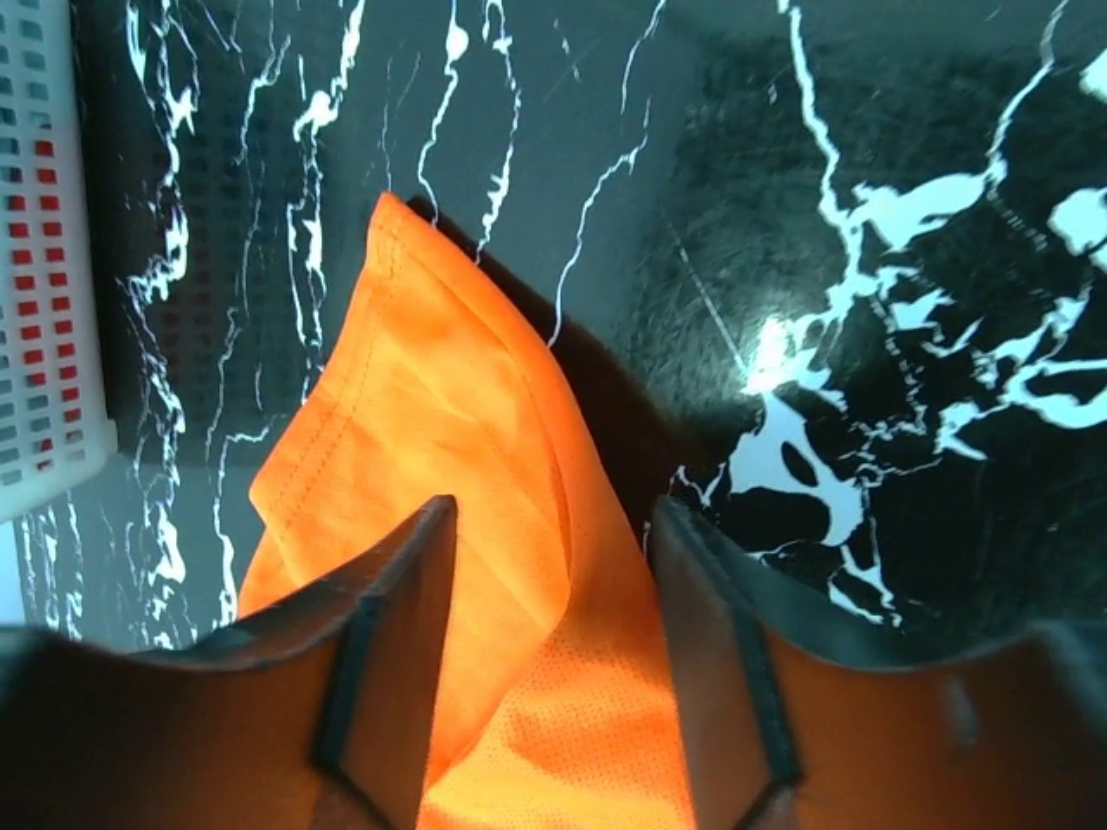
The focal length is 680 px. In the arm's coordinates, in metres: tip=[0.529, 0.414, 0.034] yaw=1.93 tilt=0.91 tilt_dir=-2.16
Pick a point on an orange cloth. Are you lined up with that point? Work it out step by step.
Orange cloth: pixel (440, 396)
Where the gripper would land if it went straight down: (557, 508)
Error right in the picture ≈ -0.046 m
Error up in the picture ≈ 0.020 m
Picture right, in the arm's axes = (cos(yaw), sin(yaw)) = (cos(1.93), sin(1.93)) = (-0.352, 0.936)
Picture up, in the arm's axes = (-sin(yaw), cos(yaw)) = (-0.936, -0.352)
Move = error right * picture right + error up * picture up = -0.046 * (-0.352, 0.936) + 0.020 * (-0.936, -0.352) = (-0.003, -0.050) m
New position = tip + move = (0.529, 0.414) + (-0.003, -0.050) = (0.526, 0.364) m
Length of the move = sqrt((-0.003)^2 + (-0.050)^2) = 0.050 m
Lined up (within 0.02 m)? 0.050 >= 0.02, so no
